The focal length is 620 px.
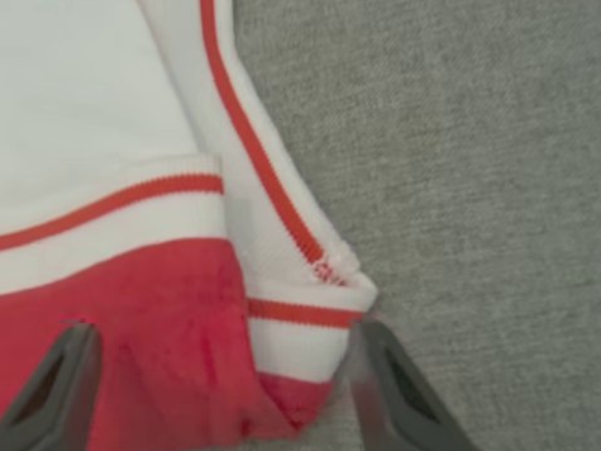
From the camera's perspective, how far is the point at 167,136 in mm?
129

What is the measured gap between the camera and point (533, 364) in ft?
0.39

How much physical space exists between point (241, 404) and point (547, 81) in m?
0.09

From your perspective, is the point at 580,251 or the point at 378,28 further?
the point at 378,28

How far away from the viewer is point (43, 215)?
128mm

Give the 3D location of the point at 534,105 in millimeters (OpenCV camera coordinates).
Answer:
(45, -23, 135)

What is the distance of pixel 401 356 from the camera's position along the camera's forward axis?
9.7cm

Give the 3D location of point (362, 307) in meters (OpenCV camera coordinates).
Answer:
(0.011, 0.016, 0.122)

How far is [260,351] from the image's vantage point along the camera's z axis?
4.67 inches

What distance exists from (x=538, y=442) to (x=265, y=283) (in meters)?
0.06

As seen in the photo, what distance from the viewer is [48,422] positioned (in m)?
0.08

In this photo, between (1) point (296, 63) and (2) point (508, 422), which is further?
(1) point (296, 63)

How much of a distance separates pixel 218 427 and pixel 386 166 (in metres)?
0.06

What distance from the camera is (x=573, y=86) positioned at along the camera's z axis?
135mm

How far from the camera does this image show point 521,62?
0.453ft

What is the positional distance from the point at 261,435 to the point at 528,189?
2.76 inches

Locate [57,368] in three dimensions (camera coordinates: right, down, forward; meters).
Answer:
(-0.036, 0.021, 0.088)

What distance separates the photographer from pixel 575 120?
13.2 cm
